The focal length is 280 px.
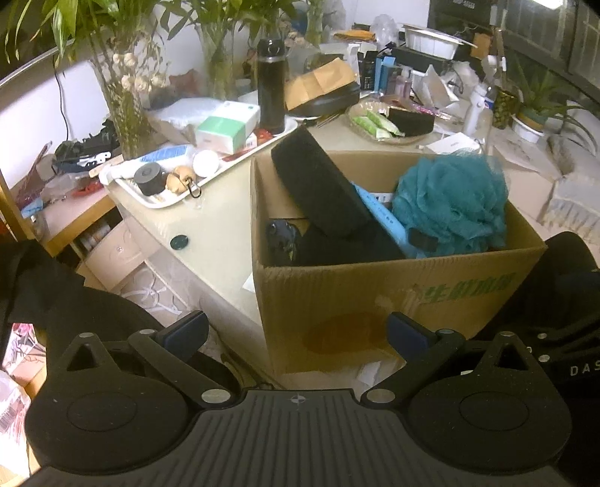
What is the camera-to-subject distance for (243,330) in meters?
0.40

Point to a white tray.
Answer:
(157,198)

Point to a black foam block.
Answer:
(319, 187)

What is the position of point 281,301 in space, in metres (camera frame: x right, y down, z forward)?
(-0.011, 0.034, 0.182)

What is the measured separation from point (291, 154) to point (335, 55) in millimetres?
747

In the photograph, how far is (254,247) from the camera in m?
0.18

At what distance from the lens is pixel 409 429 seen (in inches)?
1.85

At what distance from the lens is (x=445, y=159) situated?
238mm

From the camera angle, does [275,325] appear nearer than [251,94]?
Yes

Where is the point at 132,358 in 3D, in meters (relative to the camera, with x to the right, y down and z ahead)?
(-0.056, 0.037, 0.078)

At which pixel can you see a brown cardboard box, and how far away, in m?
(394, 288), 0.184 m

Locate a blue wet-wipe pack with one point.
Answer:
(379, 209)

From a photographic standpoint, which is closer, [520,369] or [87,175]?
[520,369]

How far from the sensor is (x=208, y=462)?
0.04 m

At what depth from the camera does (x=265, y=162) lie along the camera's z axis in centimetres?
28.2

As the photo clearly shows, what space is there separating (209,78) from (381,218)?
23.55 inches

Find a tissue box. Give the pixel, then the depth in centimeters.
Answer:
[224, 127], 50.4 centimeters

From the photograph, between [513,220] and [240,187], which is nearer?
[513,220]

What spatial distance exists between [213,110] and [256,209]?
0.48 metres

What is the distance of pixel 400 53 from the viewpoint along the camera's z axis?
79.2 centimetres

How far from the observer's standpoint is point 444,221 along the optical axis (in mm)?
219

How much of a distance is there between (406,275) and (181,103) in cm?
68.3

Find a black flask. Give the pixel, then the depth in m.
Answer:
[270, 86], 0.555 m
